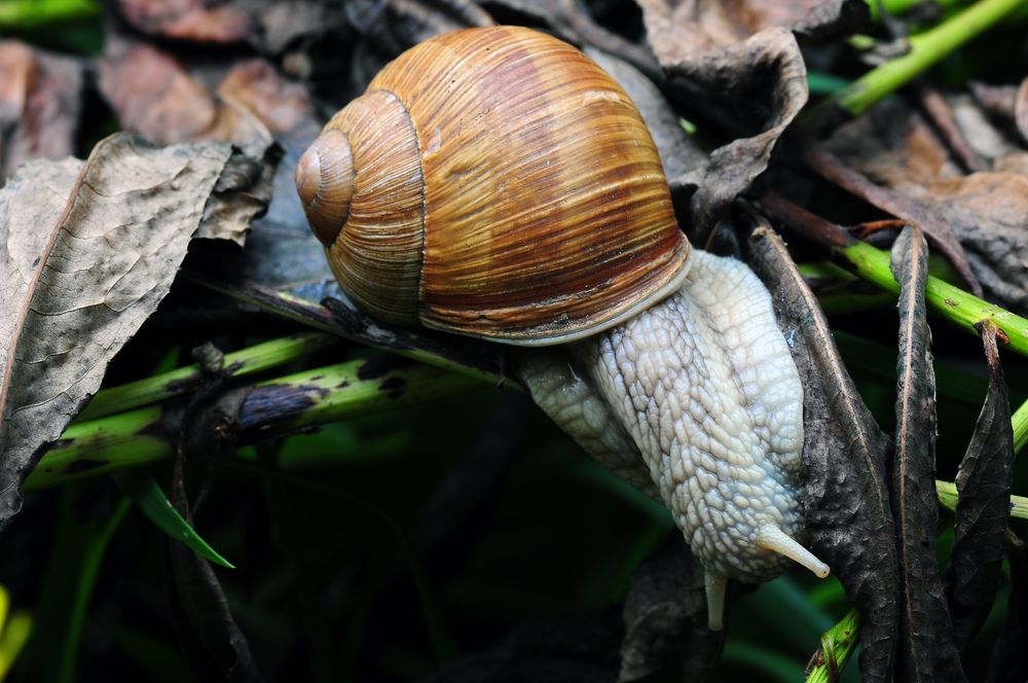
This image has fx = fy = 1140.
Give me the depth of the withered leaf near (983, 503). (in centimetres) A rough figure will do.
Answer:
Approx. 11 centimetres
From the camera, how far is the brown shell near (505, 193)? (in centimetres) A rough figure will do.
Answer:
Approx. 12 centimetres
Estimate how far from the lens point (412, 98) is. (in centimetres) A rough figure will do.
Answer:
Approx. 13 centimetres
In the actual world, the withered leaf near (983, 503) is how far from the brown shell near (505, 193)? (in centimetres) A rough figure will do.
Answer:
Approx. 6 centimetres
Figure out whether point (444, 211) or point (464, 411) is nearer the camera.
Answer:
Point (444, 211)
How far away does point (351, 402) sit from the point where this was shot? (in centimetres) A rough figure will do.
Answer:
Approx. 13 centimetres
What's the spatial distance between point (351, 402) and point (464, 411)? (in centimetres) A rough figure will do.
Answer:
Approx. 4 centimetres
